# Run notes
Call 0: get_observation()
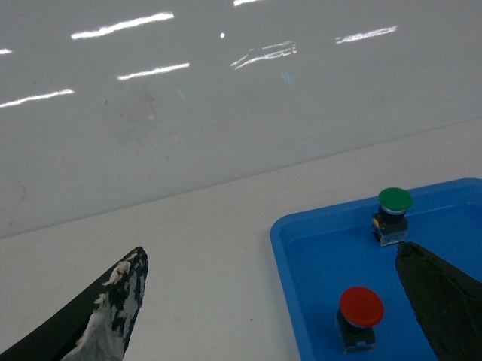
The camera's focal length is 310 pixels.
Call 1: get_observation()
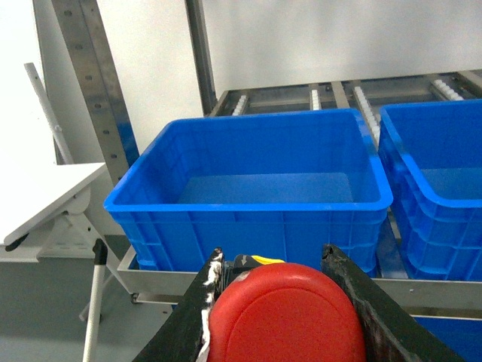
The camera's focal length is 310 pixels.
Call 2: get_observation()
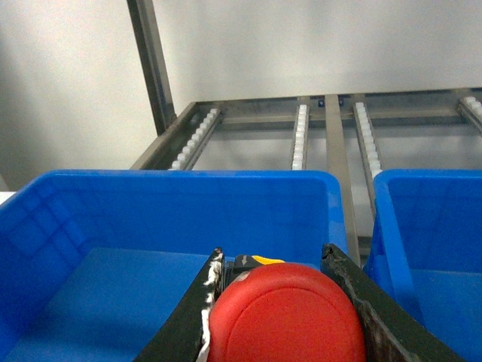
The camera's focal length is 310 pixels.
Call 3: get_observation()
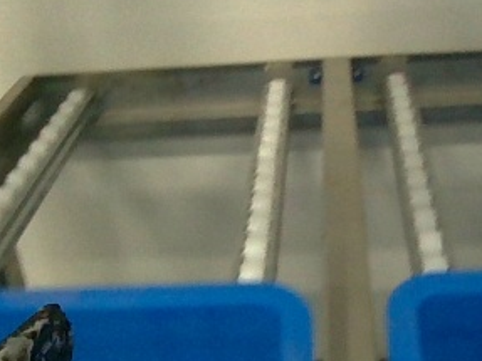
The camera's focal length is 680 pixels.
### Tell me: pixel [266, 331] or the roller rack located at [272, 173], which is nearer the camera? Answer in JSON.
{"value": "pixel [266, 331]"}

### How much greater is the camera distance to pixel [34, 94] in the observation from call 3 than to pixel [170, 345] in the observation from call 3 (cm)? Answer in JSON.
{"value_cm": 59.9}

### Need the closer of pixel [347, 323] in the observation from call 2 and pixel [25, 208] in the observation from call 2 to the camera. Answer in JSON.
{"value": "pixel [347, 323] in the observation from call 2"}

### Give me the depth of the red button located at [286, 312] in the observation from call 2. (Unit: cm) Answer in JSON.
{"value_cm": 6.6}

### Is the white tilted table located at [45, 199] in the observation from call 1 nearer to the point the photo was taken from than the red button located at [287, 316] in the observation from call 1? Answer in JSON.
{"value": false}

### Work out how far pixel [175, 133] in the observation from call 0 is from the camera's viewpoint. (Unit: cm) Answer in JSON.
{"value_cm": 53.6}

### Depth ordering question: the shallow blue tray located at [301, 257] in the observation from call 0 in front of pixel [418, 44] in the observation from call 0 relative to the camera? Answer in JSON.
{"value": true}

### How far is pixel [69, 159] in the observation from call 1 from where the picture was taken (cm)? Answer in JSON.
{"value_cm": 122.3}

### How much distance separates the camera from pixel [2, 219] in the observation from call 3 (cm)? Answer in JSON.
{"value_cm": 75.6}

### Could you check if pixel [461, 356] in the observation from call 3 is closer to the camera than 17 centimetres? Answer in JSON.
{"value": false}

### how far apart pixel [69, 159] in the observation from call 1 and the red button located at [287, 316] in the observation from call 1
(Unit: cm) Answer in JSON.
{"value_cm": 137.4}

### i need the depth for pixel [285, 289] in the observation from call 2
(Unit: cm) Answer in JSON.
{"value_cm": 6.9}

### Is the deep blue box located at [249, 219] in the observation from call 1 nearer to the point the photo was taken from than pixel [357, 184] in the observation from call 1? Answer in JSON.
{"value": true}

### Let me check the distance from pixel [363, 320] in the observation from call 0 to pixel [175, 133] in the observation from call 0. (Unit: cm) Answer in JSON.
{"value_cm": 41.6}

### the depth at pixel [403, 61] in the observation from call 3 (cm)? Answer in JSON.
{"value_cm": 91.3}

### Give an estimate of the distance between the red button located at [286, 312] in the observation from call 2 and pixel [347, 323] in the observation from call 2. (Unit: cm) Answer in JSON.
{"value_cm": 1.3}

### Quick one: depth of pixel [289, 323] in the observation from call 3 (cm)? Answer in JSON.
{"value_cm": 31.9}

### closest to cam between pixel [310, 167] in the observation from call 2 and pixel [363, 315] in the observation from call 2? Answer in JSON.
{"value": "pixel [363, 315] in the observation from call 2"}

